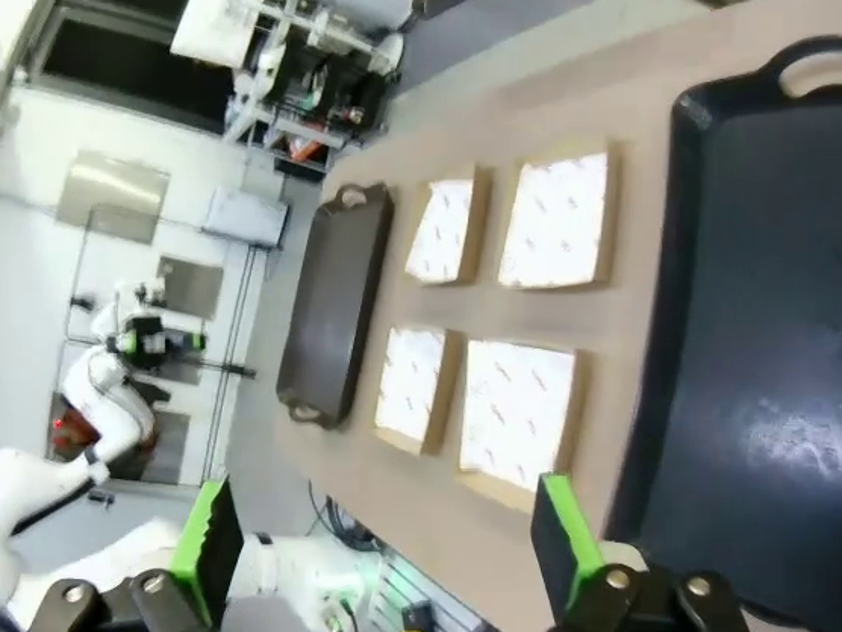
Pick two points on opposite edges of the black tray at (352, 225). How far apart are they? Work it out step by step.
Physical span ≈ 40.8 cm
Edge pixels: (308, 421), (359, 187)
Span in the image = √((359 - 308)² + (421 - 187)²) = 239 px
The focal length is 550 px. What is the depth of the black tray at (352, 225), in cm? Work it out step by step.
Depth = focal length × physical span / span in the image = 550 × 40.8 / 239 = 93.9 cm
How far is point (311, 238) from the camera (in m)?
1.055
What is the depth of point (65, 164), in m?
3.469
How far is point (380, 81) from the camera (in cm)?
289.8
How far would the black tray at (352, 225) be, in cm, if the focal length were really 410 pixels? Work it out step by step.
Depth = focal length × physical span / span in the image = 410 × 40.8 / 239 = 70.0 cm
